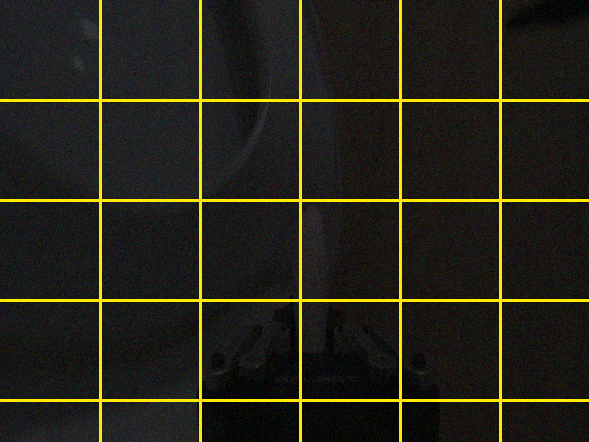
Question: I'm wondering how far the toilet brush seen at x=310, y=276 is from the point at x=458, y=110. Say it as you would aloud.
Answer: four hundred eighty-three millimetres

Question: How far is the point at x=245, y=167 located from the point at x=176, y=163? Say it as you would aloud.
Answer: seventy millimetres

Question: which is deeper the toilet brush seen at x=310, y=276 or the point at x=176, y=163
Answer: the point at x=176, y=163

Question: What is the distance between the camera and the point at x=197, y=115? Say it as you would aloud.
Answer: two hundred eighty-four millimetres

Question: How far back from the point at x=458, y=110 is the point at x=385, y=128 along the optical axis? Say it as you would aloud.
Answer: one hundred seven millimetres

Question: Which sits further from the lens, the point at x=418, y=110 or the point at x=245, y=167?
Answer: the point at x=418, y=110

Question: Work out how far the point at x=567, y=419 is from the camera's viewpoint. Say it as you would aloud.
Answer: three hundred ninety-eight millimetres

